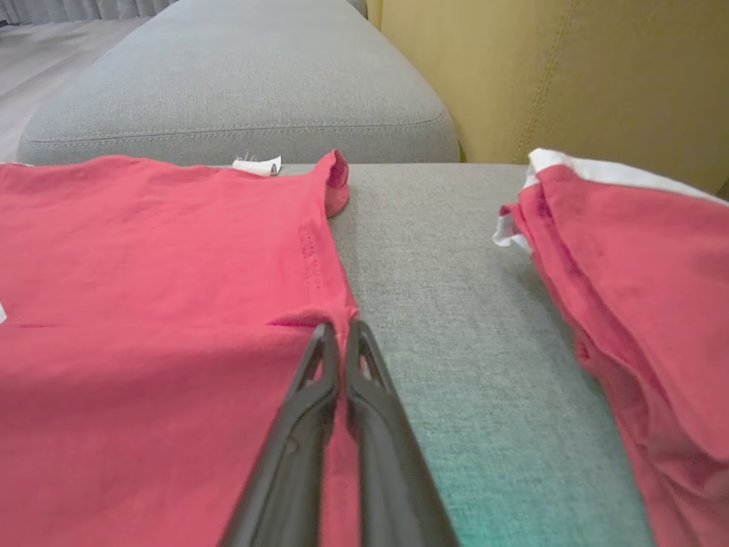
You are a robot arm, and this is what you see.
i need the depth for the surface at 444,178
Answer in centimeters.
Its depth is about 27.3 centimeters.
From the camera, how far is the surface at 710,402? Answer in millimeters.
The camera is 98 millimeters from the surface at 710,402.
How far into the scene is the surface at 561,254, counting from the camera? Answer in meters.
Its depth is about 0.146 meters.
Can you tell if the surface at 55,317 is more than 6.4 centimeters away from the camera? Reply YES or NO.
YES
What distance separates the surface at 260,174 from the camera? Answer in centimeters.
It's 24.0 centimeters away.
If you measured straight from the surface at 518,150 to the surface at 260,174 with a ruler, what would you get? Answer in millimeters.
Approximately 317 millimeters.
